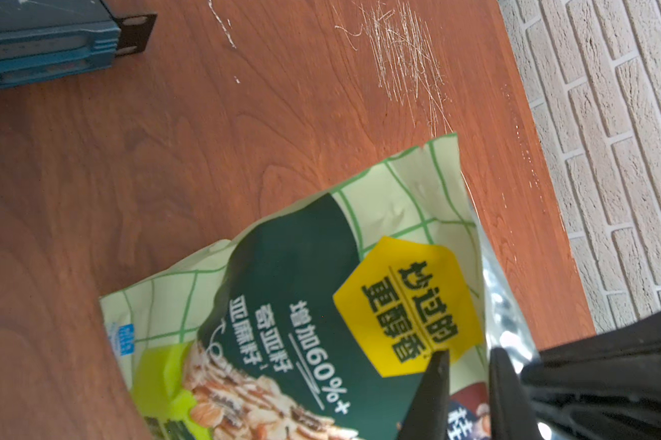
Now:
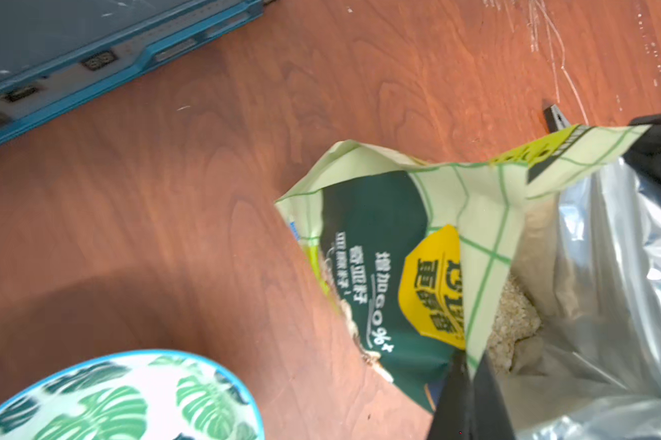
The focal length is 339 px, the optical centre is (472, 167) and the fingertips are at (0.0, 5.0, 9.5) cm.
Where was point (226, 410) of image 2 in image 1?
out of view
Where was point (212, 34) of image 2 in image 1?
[15, 80]
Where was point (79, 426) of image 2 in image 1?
out of view
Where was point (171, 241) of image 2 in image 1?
out of view
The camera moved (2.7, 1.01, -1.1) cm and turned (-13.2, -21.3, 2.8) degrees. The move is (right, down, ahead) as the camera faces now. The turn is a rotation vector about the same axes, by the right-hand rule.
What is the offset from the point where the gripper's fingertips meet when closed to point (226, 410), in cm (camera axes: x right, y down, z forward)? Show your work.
In image 1: out of view, so can't triangulate
Estimated depth: about 20.2 cm
Right of the camera: about -14.7 cm
Down from the camera: about 13.6 cm
Offset = (right, down, depth) - fingertips = (-14.7, 13.6, 20.2) - (0.0, 5.0, 9.5) = (-14.7, 8.6, 10.7) cm
Is that point where the fingertips would close? no
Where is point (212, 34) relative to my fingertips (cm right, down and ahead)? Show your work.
In image 1: (15, 80)
Lens distortion: small
With the camera's turn undone = (15, 80) rotated by (13.2, 21.3, -2.8) degrees = (239, 47)
Shift in x = 239 - 212 = 27 px
Pixels from centre = 239 - 472 = -233 px
Depth = (focal length * move right - pixels from centre * move ahead) / shift = (339 * 2.7 - (-233) * (-1.1)) / 27 = (915.3 - 256.3) / 27 = 659 / 27 = 24.4 cm
Right of the camera: about -18.7 cm
Down from the camera: about -9.0 cm
Offset = (right, down, depth) - fingertips = (-18.7, -9.0, 24.4) - (0.0, 5.0, 9.5) = (-18.7, -14.0, 14.9) cm
Is that point where the fingertips would close? no
